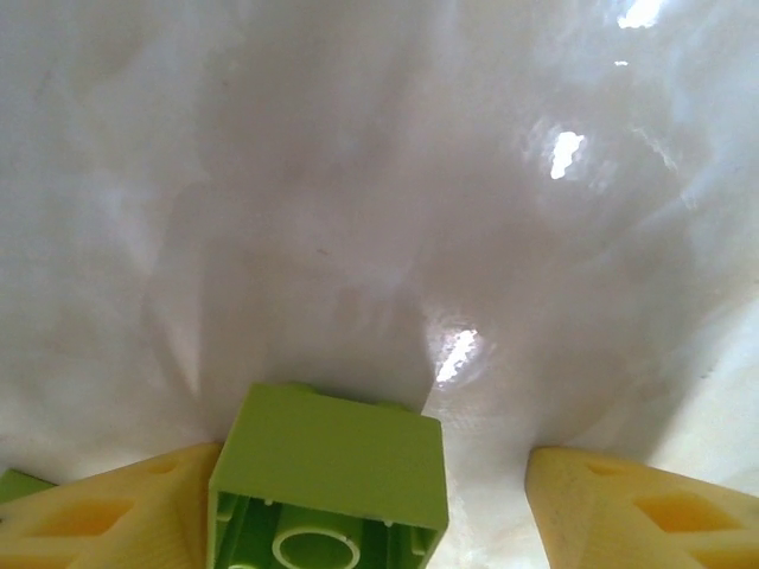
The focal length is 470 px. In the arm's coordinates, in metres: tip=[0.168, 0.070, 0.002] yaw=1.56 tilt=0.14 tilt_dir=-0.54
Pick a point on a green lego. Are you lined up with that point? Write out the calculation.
Green lego: at (325, 483)
Going straight down, the gripper lands at: (382, 465)
Gap right in the image ≈ -0.006 m
Gap up in the image ≈ 0.024 m, after correcting for the viewing angle (in raw pixels, the point is below the landing spot)
Image right, in the arm's axes = (cos(yaw), sin(yaw)) = (cos(1.56), sin(1.56)) = (0.011, 1.000)
Image up, in the arm's axes = (-sin(yaw), cos(yaw)) = (-1.000, 0.011)
Move = gap right × image right + gap up × image up = -0.006 × (0.011, 1.000) + 0.024 × (-1.000, 0.011) = (-0.024, -0.006) m
Goal = tip + move = (0.168, 0.070) + (-0.024, -0.006) = (0.144, 0.064) m
Distance to move = √((-0.024)² + (-0.006)²) = 0.025 m
Lined up (within 0.02 m)? 0.025 ≥ 0.02, so no
